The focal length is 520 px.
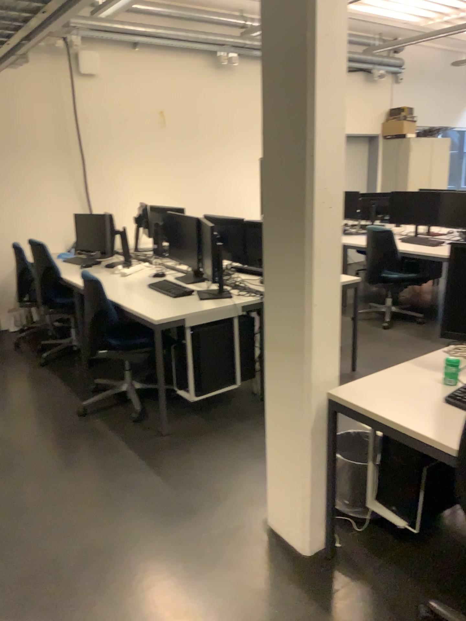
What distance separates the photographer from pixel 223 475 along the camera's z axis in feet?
8.81

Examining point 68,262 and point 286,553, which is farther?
point 68,262

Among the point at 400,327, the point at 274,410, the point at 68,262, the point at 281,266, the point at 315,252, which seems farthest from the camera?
the point at 400,327

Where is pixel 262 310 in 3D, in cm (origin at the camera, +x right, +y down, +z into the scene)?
(12, 3, 209)

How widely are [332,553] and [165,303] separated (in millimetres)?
1757

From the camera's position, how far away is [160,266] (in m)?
4.48

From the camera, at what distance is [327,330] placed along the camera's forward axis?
1.87 meters

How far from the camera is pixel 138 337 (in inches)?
137

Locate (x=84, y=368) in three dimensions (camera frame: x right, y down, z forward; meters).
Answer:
(-1.16, 0.51, 4.09)

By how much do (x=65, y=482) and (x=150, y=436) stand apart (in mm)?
592

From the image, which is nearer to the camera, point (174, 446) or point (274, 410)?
point (274, 410)

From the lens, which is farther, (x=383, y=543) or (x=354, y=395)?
(x=383, y=543)

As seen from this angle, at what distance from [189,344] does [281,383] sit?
1.22 metres

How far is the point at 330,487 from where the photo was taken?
2.09m

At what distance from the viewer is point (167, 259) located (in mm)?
4629

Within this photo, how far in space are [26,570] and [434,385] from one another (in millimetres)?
1758

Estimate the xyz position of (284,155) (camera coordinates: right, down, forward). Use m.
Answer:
(0.18, -0.52, 1.83)

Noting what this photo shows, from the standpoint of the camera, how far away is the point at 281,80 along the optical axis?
1.77 metres

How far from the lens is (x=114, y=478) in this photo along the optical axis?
2680 millimetres

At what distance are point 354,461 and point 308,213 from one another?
3.77 feet

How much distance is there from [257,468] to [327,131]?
178 centimetres

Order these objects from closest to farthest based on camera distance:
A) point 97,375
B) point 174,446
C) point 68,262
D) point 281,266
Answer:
point 281,266, point 174,446, point 97,375, point 68,262

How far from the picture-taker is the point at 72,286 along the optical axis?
4.26 meters
